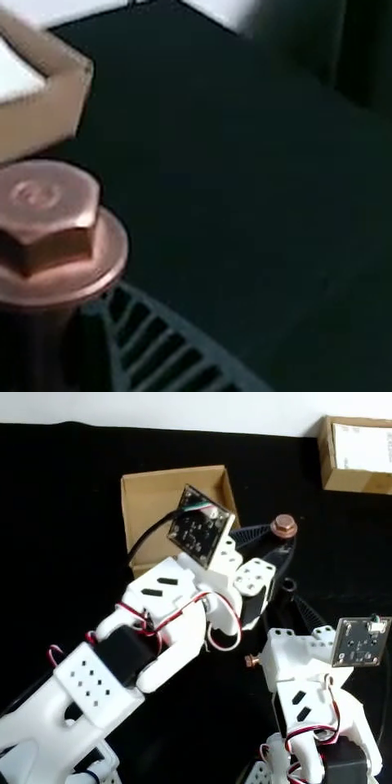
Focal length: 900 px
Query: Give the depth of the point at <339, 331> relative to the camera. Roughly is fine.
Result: ~529 mm.
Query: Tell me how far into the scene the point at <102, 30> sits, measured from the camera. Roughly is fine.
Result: ~735 mm.
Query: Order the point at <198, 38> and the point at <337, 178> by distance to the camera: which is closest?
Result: The point at <337, 178>.
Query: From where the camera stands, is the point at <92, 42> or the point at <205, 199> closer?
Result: The point at <205, 199>.
